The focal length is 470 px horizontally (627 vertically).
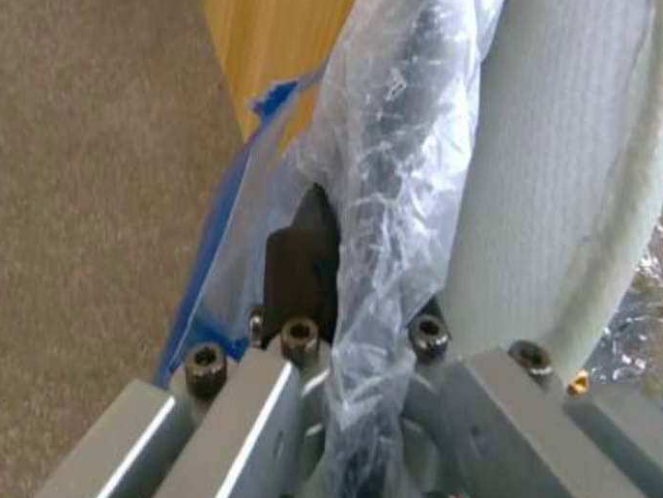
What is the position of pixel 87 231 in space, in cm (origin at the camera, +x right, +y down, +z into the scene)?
(-22.0, -1.2, 40.5)

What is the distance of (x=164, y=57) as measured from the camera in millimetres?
535

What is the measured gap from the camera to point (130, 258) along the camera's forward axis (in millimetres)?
407

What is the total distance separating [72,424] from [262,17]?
0.305 meters

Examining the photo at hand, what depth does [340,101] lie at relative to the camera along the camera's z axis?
0.123 meters

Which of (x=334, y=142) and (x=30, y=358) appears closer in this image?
(x=334, y=142)

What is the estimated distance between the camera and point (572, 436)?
77mm

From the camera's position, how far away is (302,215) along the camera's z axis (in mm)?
129

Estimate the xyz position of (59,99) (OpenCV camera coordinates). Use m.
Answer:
(-0.283, -0.117, 0.460)

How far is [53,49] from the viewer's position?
48.6 cm

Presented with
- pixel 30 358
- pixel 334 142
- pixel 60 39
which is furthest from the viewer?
pixel 60 39

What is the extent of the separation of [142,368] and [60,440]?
0.069 metres

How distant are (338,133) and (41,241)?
365 millimetres

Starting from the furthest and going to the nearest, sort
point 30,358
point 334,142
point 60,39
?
point 60,39 → point 30,358 → point 334,142

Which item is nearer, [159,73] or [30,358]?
[30,358]

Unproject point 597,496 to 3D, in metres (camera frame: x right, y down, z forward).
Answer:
(0.036, 0.025, 0.068)

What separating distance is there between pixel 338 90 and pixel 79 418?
0.310m

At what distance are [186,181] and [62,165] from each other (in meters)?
0.117

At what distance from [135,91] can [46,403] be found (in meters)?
0.272

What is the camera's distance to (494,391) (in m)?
0.085

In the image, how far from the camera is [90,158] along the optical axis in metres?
0.441

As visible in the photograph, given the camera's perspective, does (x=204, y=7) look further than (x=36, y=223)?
Yes

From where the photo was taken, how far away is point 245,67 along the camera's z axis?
0.482m
